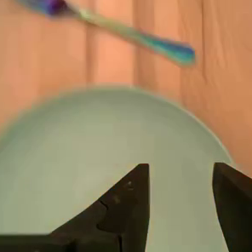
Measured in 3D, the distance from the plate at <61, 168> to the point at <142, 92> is 109 millimetres.
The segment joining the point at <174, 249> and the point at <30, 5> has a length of 283 millimetres.
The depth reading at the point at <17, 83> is 287 millimetres.
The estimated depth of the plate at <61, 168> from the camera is 275 millimetres.
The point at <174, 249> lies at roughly 259 millimetres from the camera.
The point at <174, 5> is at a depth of 281 millimetres.
